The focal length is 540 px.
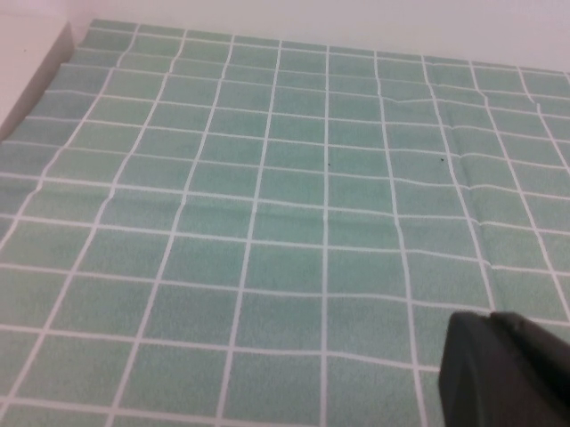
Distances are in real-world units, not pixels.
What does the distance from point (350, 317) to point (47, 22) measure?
1.592 feet

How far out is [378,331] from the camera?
32.2 centimetres

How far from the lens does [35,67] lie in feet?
1.695

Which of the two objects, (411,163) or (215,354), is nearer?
(215,354)

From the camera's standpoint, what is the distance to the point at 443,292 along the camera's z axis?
348mm

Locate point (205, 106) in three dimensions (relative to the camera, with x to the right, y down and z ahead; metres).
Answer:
(-0.069, -0.107, 0.505)

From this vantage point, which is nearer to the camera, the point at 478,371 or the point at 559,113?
the point at 478,371

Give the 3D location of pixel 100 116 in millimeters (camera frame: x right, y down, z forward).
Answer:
(-159, -92, 482)

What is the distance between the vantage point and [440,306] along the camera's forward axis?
1.112 feet

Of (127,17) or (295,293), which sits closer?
(295,293)

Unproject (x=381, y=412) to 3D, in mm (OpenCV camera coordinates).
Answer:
(53, 101, 284)

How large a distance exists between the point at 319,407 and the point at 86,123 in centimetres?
32.4

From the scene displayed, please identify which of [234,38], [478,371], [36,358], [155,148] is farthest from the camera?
[234,38]

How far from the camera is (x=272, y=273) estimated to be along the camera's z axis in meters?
0.350

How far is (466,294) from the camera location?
1.139 feet

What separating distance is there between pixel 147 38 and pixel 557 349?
60.3cm

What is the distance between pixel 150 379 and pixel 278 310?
8.4 cm

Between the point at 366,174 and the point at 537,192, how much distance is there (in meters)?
0.136

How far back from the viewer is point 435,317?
1.089 feet

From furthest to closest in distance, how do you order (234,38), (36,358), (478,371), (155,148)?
(234,38), (155,148), (36,358), (478,371)

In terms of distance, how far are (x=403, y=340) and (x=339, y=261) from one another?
7.0 cm

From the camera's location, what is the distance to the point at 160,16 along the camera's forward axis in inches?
25.00

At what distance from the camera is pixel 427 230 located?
39.3 cm
